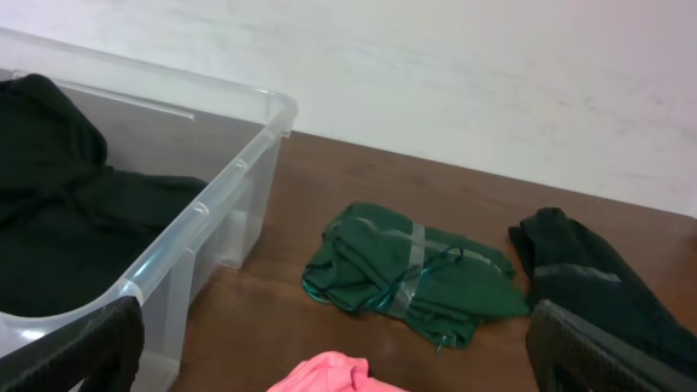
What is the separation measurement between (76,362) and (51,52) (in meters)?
0.39

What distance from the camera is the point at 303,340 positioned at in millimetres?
296

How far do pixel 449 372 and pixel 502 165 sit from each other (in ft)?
1.33

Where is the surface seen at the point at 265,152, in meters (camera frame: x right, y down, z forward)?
(-0.056, -0.029, 0.261)

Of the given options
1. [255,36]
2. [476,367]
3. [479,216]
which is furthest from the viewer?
[255,36]

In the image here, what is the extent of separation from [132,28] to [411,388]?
0.60m

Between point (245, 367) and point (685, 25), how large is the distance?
65.2 centimetres

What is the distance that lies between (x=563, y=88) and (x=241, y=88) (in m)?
0.46

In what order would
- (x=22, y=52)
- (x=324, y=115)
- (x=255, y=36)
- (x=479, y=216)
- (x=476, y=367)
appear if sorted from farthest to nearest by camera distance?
(x=324, y=115)
(x=255, y=36)
(x=479, y=216)
(x=22, y=52)
(x=476, y=367)

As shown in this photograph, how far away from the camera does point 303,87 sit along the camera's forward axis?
1.916 feet

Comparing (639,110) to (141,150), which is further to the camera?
(639,110)

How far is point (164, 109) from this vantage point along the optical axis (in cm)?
35.2

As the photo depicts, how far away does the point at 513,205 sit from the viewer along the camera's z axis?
554 mm

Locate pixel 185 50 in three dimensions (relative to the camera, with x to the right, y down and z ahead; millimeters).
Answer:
(-244, -218, 569)

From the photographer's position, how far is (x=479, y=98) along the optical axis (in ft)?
1.88

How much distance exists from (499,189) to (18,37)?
23.55 inches

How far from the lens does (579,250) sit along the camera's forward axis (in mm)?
403

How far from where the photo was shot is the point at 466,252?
349 mm

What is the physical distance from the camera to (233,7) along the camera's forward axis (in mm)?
534

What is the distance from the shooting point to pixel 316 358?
0.25m

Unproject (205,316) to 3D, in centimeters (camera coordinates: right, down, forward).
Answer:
(-10.9, 9.1, 29.4)

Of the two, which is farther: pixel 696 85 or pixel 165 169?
pixel 696 85

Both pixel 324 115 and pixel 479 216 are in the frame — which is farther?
pixel 324 115
